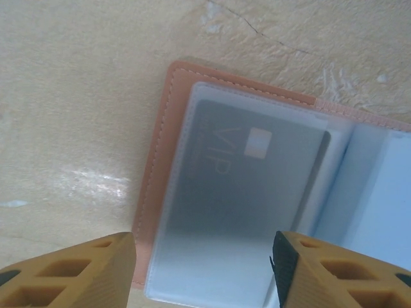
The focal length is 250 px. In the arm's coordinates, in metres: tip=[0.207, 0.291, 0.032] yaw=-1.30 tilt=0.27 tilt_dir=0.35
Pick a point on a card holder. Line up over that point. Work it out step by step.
Card holder: at (157, 166)
Going straight down, the gripper lands at: (206, 224)
Offset right in the picture ≈ -0.021 m
Offset up in the picture ≈ 0.025 m
Picture right, in the arm's axes = (cos(yaw), sin(yaw)) = (cos(-1.30), sin(-1.30)) = (0.267, -0.964)
Picture up, in the arm's axes = (-sin(yaw), cos(yaw)) = (0.964, 0.267)
Move = offset right × picture right + offset up × picture up = -0.021 × (0.267, -0.964) + 0.025 × (0.964, 0.267) = (0.018, 0.027) m
New position = tip + move = (0.207, 0.291) + (0.018, 0.027) = (0.225, 0.318) m
Distance to move = √(0.018² + 0.027²) = 0.032 m
Lined up to begin with (within 0.02 m)? 0.032 ≥ 0.02, so no
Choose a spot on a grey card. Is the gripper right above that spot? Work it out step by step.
Grey card: at (256, 186)
Going straight down, the gripper lands at: (206, 224)
Offset right in the picture ≈ 0.021 m
Offset up in the picture ≈ 0.018 m
Picture right, in the arm's axes = (cos(yaw), sin(yaw)) = (cos(-1.30), sin(-1.30)) = (0.267, -0.964)
Picture up, in the arm's axes = (-sin(yaw), cos(yaw)) = (0.964, 0.267)
Move = offset right × picture right + offset up × picture up = 0.021 × (0.267, -0.964) + 0.018 × (0.964, 0.267) = (0.023, -0.015) m
New position = tip + move = (0.207, 0.291) + (0.023, -0.015) = (0.230, 0.276) m
Distance to move = √(0.023² + (-0.015)²) = 0.027 m
Lined up (within 0.02 m)? 0.027 ≥ 0.02, so no
